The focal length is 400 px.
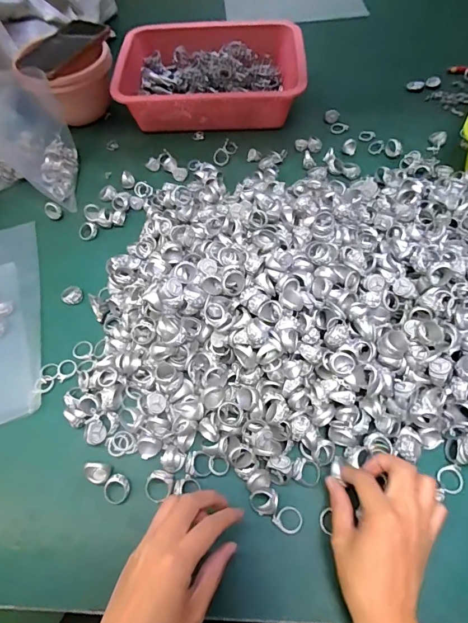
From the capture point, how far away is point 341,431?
15.21 inches

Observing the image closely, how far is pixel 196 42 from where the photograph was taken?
2.351 ft

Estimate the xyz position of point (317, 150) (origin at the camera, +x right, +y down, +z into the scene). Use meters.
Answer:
(0.132, -0.256, 0.641)

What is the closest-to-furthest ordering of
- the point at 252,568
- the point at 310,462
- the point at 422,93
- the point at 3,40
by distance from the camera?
1. the point at 252,568
2. the point at 310,462
3. the point at 3,40
4. the point at 422,93

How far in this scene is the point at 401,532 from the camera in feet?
0.982

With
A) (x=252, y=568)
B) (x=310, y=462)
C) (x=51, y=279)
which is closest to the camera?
(x=252, y=568)

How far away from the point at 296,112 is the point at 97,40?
13.29 inches

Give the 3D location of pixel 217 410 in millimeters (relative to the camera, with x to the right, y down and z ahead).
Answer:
(-16, 99, 403)

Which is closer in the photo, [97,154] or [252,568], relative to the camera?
[252,568]

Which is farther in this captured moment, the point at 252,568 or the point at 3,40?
the point at 3,40

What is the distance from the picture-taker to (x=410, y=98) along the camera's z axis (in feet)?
2.338

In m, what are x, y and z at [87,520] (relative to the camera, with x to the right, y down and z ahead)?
(-0.138, 0.197, 0.379)

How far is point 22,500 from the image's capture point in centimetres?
38.7

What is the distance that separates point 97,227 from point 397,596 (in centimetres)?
53.4

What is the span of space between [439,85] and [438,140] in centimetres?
16.9

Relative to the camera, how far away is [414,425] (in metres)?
0.394

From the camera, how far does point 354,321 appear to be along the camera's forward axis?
1.315 ft

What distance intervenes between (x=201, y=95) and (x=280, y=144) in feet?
0.472

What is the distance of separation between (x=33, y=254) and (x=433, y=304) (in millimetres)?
500

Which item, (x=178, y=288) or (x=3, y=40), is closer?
(x=178, y=288)

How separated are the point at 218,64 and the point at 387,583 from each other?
0.722 m

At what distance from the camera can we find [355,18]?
87.6 cm

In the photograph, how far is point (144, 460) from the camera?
0.405 m
